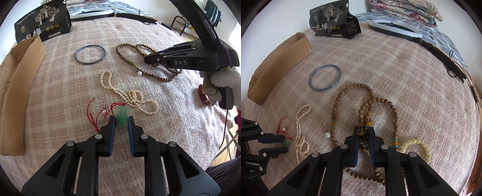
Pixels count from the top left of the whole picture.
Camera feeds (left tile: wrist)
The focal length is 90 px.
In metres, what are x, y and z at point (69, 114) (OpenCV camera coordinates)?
(-0.076, 0.030, 0.122)

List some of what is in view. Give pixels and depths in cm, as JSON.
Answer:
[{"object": "checked blanket", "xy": [62, 93], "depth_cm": 13.4}]

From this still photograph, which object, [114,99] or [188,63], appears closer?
[188,63]

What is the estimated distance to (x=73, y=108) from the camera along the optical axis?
126mm

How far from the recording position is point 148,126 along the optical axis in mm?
130

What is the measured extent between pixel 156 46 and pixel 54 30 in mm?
342

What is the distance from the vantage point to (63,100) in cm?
13.0

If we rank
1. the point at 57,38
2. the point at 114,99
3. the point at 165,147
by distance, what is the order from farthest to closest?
the point at 57,38 → the point at 114,99 → the point at 165,147

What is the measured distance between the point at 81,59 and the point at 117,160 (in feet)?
0.63

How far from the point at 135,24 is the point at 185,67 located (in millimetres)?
338

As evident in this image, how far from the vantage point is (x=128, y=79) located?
0.538ft

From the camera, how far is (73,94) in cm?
13.6

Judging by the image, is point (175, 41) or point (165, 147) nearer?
point (165, 147)

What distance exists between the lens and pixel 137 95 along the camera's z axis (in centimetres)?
15.2

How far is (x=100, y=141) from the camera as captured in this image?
2.81 inches

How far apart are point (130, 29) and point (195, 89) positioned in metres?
0.29

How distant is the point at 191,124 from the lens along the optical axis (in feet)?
0.46

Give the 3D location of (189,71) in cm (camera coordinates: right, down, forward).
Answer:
(20.0, -6.8, 21.2)
